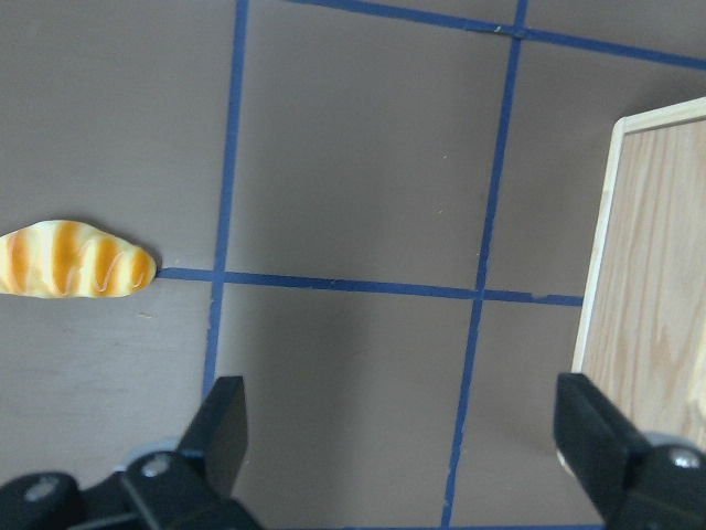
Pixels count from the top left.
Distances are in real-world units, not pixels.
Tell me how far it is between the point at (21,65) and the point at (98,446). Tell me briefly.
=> Roughly 0.322 metres.
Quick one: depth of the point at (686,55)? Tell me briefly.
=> 0.490 metres or so.
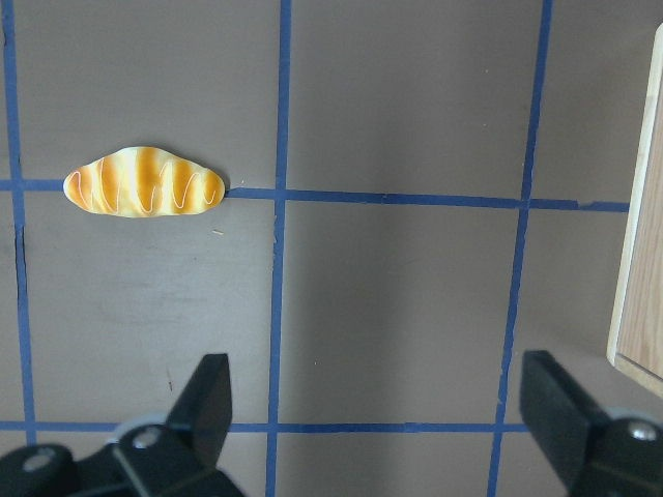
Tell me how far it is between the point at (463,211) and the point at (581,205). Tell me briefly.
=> Roughly 0.120 metres.
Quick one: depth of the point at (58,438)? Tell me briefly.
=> 0.487 metres or so.
